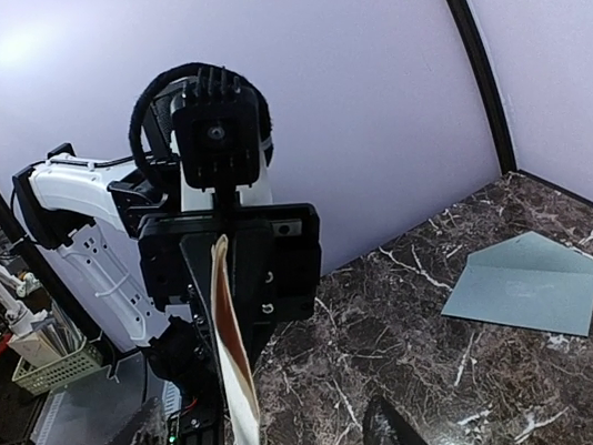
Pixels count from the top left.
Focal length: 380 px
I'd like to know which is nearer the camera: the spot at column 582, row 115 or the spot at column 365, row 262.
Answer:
the spot at column 582, row 115
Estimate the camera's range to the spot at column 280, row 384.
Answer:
21.3 in
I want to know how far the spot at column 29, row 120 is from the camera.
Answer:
22.6 in
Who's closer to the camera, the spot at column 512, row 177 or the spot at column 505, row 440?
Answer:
the spot at column 505, row 440
